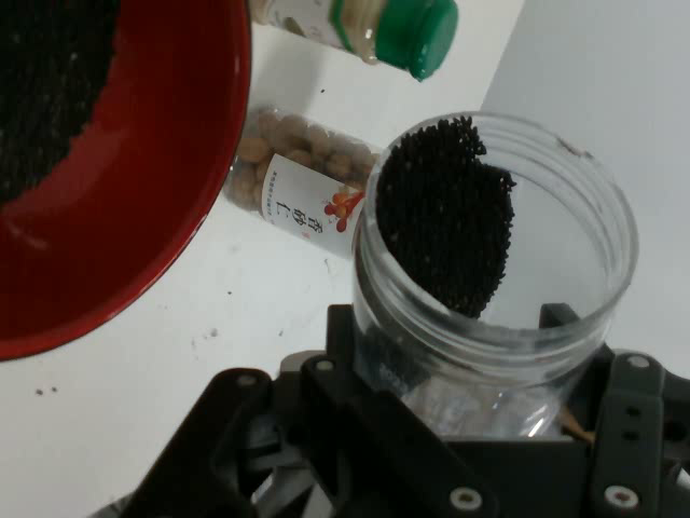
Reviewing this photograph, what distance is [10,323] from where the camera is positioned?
0.21 meters

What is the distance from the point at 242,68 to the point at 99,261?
90mm

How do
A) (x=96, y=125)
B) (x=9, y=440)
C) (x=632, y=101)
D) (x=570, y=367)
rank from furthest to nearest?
1. (x=632, y=101)
2. (x=9, y=440)
3. (x=96, y=125)
4. (x=570, y=367)

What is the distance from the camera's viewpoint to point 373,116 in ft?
1.65

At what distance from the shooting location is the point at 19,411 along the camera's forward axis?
0.30 m

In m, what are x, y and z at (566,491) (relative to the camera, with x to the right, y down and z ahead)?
(0.035, 0.037, 0.104)

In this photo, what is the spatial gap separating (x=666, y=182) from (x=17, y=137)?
0.73m

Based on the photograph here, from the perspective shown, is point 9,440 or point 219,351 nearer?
point 9,440

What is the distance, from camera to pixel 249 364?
0.49 metres

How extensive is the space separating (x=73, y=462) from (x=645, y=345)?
2.364 ft

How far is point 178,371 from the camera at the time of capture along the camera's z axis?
41.0 cm

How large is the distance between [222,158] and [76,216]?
0.06 meters

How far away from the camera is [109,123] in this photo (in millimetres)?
257

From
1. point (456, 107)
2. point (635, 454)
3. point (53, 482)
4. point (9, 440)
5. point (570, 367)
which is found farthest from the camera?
point (456, 107)

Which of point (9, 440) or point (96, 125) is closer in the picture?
point (96, 125)

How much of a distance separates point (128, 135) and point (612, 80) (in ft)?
2.16

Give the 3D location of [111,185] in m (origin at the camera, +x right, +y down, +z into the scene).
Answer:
(-0.092, -0.029, 0.258)

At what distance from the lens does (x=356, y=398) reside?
11.8 centimetres

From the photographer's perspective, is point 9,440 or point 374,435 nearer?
point 374,435

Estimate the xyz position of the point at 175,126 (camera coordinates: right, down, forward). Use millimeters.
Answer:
(-67, -52, 259)

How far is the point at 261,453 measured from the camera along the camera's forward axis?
13.5 centimetres

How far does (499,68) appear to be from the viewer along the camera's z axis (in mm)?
837

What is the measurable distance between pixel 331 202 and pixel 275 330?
203 mm
